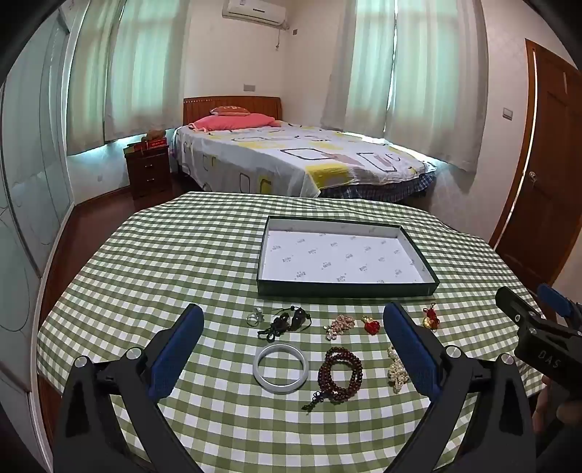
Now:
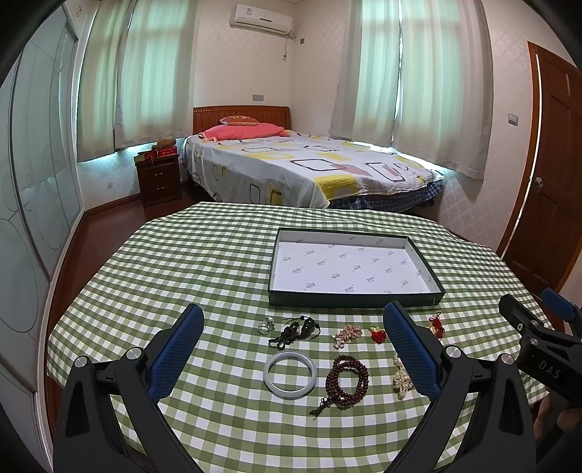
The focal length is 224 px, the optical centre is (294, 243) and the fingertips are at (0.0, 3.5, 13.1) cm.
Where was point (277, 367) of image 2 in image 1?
[268, 360]
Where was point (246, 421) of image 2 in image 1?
[236, 418]
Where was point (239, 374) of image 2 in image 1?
[228, 368]
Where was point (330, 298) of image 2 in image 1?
[321, 288]
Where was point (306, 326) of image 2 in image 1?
[296, 317]
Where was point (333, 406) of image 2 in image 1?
[326, 401]
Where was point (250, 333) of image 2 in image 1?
[238, 324]
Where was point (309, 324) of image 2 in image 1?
[299, 314]
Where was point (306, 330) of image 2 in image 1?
[297, 321]
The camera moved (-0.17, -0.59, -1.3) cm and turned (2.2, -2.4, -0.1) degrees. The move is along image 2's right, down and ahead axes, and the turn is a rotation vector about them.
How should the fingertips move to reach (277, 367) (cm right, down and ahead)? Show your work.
In image 1: (268, 360)
Lens distortion: too large to triangulate
Depth ≈ 26.2 cm
Right of the camera ≈ -2.2 cm
Down from the camera ≈ 16.3 cm
From the fingertips = (right, down, depth) − fingertips = (-2.2, 16.3, 26.2) − (0.0, 3.5, 13.1) = (-2.2, 12.8, 13.1) cm
Would closing now pinch that exact spot? no
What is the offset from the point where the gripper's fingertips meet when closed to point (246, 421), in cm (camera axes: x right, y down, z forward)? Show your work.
In image 1: (236, 418)
Lens distortion: too large to triangulate
Depth ≈ 19.1 cm
Right of the camera ≈ -5.5 cm
Down from the camera ≈ 20.4 cm
From the fingertips = (right, down, depth) − fingertips = (-5.5, 20.4, 19.1) − (0.0, 3.5, 13.1) = (-5.5, 16.9, 6.0) cm
Would closing now pinch that exact spot? no
